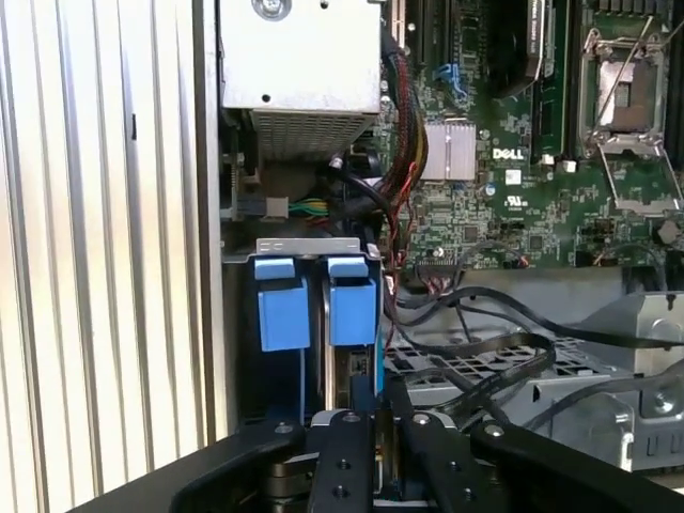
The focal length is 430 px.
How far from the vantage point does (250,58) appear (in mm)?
159

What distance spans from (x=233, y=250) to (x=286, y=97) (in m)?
0.067

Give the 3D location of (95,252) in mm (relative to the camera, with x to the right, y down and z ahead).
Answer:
(-178, -7, 305)

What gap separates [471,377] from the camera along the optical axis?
277 mm

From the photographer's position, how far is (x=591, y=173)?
0.348 m

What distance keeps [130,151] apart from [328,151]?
0.500 feet

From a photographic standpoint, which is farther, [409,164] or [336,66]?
[409,164]

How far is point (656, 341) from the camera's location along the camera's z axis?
272mm

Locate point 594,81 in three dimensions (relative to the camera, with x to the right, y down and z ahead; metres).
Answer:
(0.204, -0.145, 0.337)

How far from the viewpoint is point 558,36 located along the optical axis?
1.004ft

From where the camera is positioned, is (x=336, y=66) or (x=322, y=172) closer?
(x=336, y=66)

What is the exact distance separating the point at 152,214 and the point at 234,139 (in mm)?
155

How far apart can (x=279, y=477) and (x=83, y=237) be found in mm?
275

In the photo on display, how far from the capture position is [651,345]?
27.2 centimetres

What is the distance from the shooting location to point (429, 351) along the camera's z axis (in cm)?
31.6

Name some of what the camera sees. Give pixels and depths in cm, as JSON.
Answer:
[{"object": "disk", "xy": [344, 375], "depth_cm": 19.2}]

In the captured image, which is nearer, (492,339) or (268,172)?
(268,172)

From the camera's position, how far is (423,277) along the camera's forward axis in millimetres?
328
